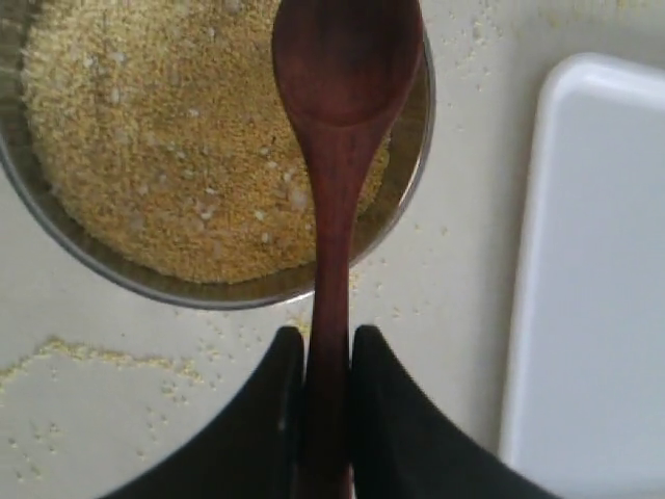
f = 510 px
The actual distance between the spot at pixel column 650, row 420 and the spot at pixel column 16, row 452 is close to 12.9 inches.
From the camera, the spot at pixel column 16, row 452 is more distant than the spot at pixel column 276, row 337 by 3.7 inches.
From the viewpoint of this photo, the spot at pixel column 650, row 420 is 11.9 inches away.
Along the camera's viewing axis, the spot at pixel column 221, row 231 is 7.1 inches out.
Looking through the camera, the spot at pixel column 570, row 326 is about 11.1 inches away.
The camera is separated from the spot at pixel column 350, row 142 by 4.3 inches.
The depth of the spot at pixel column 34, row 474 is 8.1 inches.
